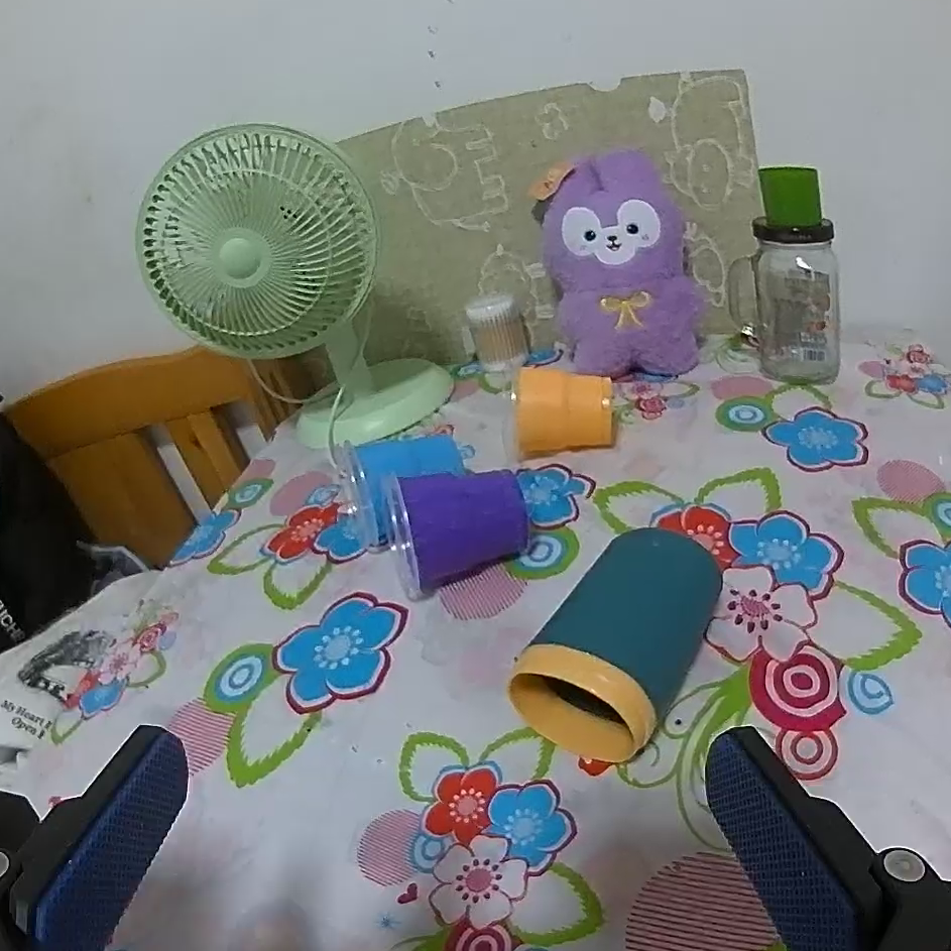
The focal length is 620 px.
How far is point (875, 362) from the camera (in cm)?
46.6
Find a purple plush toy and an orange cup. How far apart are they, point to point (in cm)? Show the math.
Purple plush toy: pixel (611, 230), depth ≈ 49.1 cm
Orange cup: pixel (561, 411), depth ≈ 44.0 cm
Difference in the image plane ≈ 19.8 cm
Depth difference = 49.1 − 44.0 = 5.1 cm
Distance = √(difference in the image plane² + depth difference²) = √(19.8² + 5.1²) = 20.4 cm
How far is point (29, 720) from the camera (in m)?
0.50
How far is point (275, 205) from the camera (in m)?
0.42
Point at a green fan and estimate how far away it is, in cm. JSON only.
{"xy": [258, 234], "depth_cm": 43.2}
